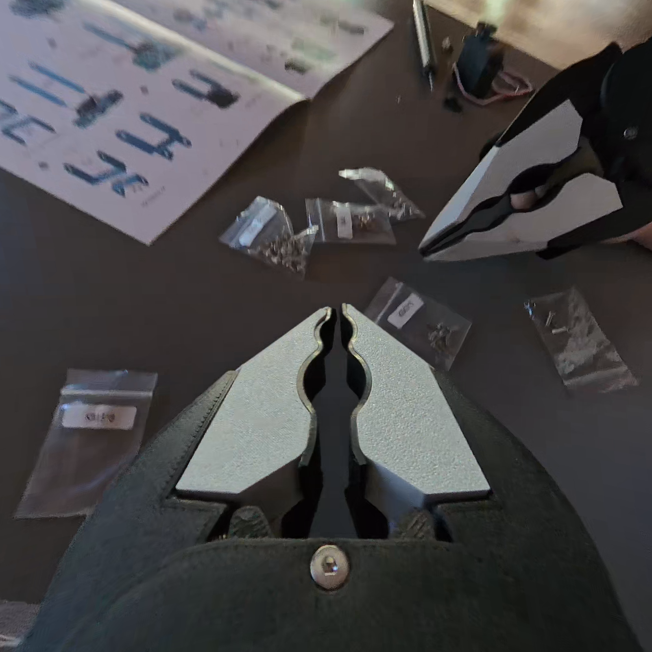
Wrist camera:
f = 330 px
Q: Is the distance from the camera to the point at (290, 286) smaller than the distance from the camera to the point at (446, 517)? Return a boolean.
A: False
Q: Is the distance from the camera to the point at (634, 19) smaller than the distance from the camera to the point at (266, 65)? Return a boolean.
A: False
Q: Is the distance from the camera to the point at (49, 34) smaller than the distance from the camera to the point at (218, 338)? Return a boolean.
A: False
